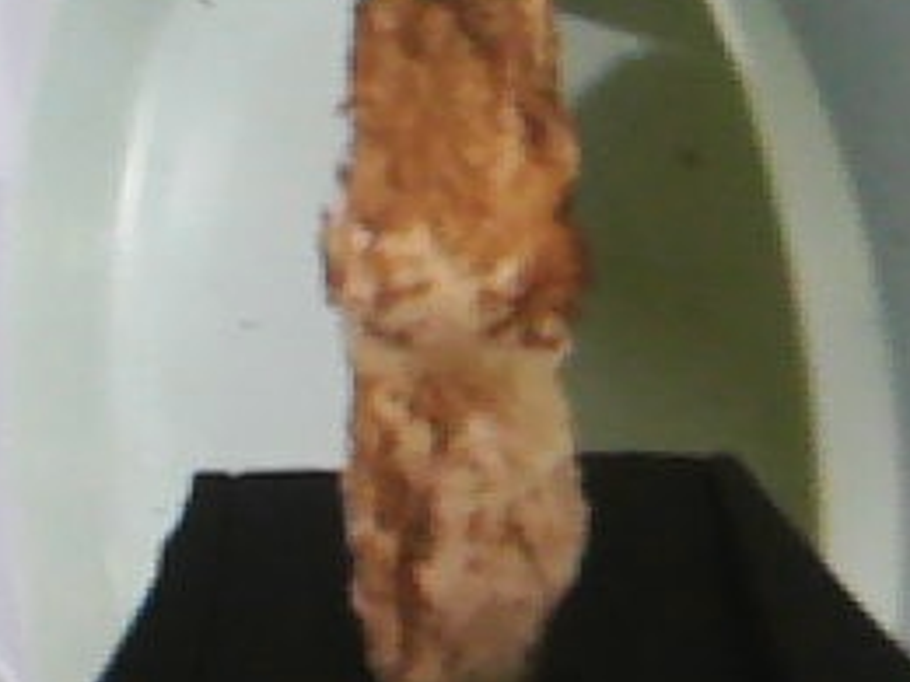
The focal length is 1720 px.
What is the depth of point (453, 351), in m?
0.09
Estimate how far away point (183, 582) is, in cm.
9.9
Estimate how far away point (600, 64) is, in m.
0.19
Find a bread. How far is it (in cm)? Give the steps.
Location: (453, 243)
Opposite edges: (353, 435), (570, 432)
Size in pixels = √((570 − 353)² + (435 − 432)²) = 217 px
Physical size ≈ 1.1 cm
Depth = focal length × physical size / size in pixels = 1720 × 1.1 / 217 = 8.7 cm
